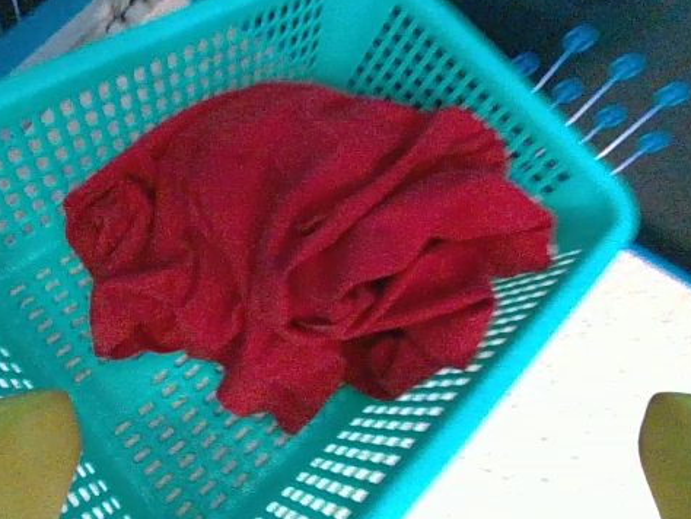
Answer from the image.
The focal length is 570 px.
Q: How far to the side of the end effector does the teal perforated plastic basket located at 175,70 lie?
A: 10.4 cm to the left, approximately.
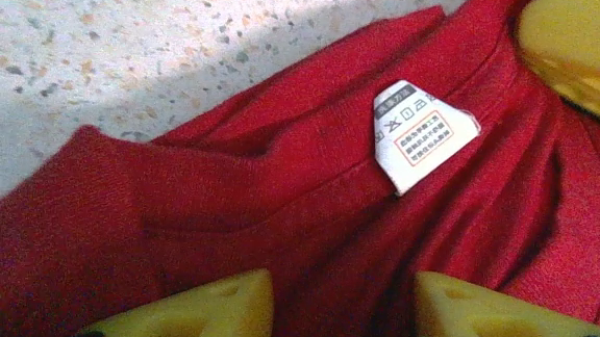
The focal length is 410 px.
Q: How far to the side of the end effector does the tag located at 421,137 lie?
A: 2.0 cm to the right, approximately.
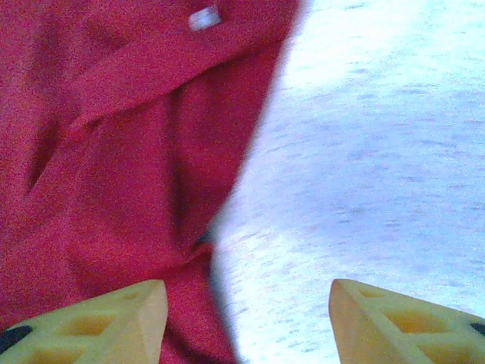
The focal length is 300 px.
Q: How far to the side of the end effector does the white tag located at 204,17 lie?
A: 2.8 cm to the left, approximately.
